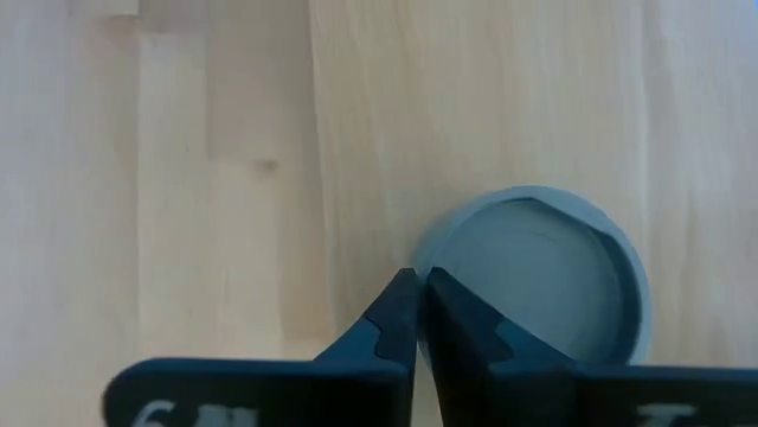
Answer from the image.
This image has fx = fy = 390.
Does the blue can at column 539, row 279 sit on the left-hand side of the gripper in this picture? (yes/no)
No.

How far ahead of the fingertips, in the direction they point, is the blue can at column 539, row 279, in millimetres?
6 millimetres.

